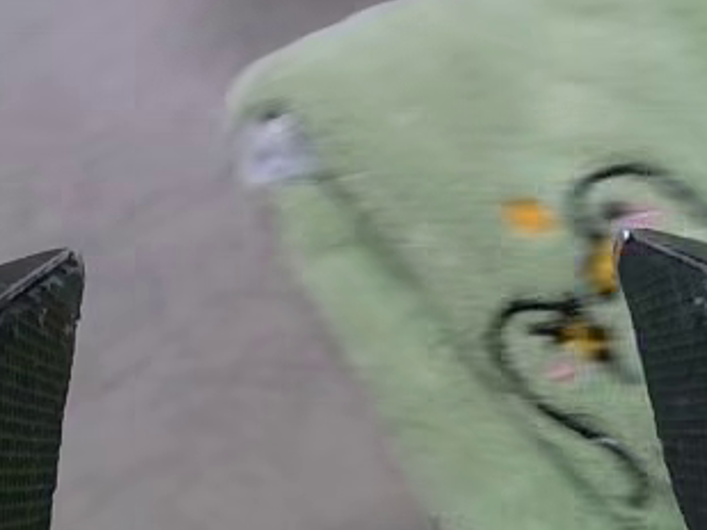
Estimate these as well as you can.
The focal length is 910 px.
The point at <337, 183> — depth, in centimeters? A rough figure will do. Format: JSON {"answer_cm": 17}
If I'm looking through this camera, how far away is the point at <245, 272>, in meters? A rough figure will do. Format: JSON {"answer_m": 0.18}
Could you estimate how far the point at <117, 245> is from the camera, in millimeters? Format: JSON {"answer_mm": 184}
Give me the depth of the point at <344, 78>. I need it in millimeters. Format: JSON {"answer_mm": 181}
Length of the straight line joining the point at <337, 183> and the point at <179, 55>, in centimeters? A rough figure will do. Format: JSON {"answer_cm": 6}
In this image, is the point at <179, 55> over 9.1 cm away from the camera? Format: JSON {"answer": true}
